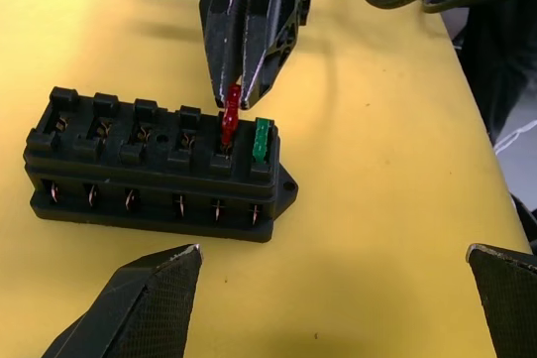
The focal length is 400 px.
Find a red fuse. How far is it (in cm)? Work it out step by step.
Pixel: (230, 107)
Edges: (228, 147), (233, 84)
Size in pixels = √((233 - 228)² + (147 - 84)²) = 63 px
Physical size ≈ 2.3 cm
Depth = focal length · physical size / size in pixels = 400 · 2.3 / 63 = 14.6 cm
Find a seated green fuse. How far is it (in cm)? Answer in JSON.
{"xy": [264, 140], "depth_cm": 15.0}
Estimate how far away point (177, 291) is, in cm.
8.6
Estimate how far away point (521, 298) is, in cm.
8.0
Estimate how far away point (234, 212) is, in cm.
16.2
